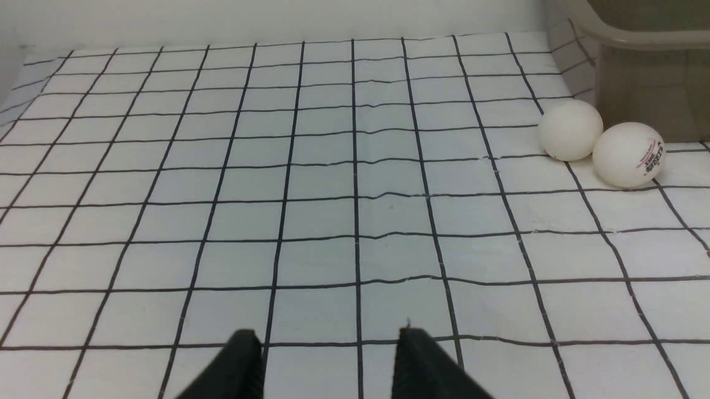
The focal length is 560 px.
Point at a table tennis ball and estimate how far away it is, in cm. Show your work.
Location: (571, 124)
Edges: (554, 157), (584, 102)
Size in pixels = √((584 − 554)² + (157 − 102)²) = 63 px
True size ≈ 4.0 cm
Distance = focal length × true size ÷ size in pixels = 560 × 4.0 ÷ 63 = 35.6 cm
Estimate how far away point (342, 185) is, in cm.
38.8
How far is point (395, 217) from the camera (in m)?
0.36
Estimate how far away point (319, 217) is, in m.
0.36
